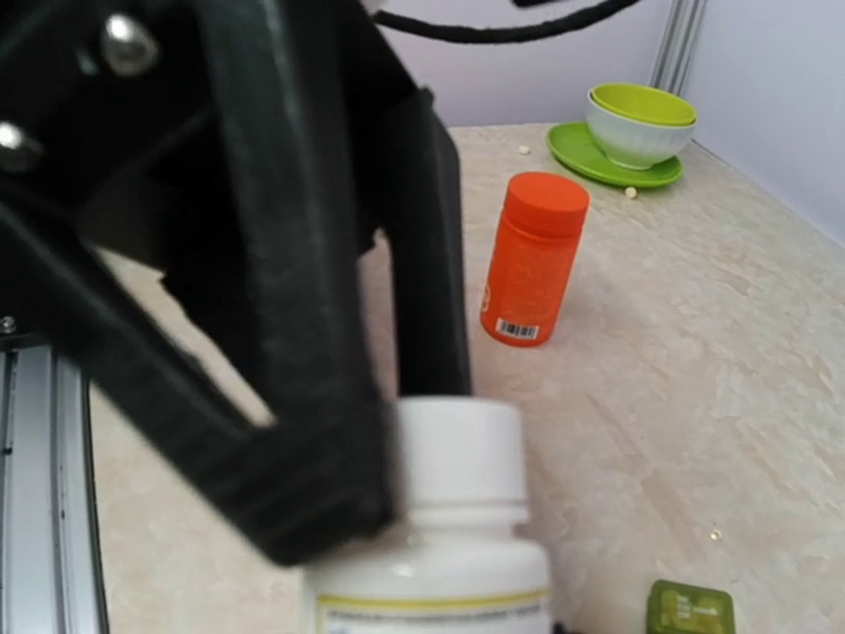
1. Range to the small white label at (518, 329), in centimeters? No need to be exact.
44 cm
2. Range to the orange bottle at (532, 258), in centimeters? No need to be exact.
41 cm
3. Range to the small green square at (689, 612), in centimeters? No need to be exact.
28 cm
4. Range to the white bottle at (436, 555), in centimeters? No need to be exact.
7 cm
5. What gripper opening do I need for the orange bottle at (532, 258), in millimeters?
50 mm
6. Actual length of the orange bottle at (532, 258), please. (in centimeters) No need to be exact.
12 cm
